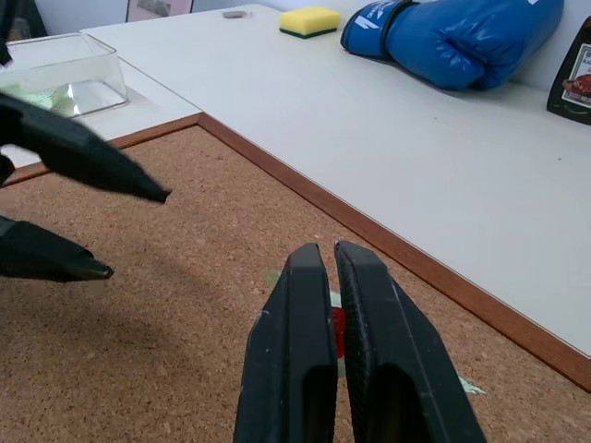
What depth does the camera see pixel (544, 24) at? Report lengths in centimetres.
45.8 cm.
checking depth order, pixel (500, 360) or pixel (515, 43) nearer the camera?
Pixel (500, 360).
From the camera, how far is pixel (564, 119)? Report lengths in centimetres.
44.4 cm.
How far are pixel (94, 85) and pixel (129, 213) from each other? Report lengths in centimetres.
27.0 cm.
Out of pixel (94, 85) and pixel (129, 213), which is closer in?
Pixel (129, 213).
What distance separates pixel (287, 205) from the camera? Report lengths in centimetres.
26.2 cm.
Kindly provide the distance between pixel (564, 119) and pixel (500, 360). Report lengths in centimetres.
40.6 cm.
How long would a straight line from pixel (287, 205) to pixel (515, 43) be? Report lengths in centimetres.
38.8 cm.
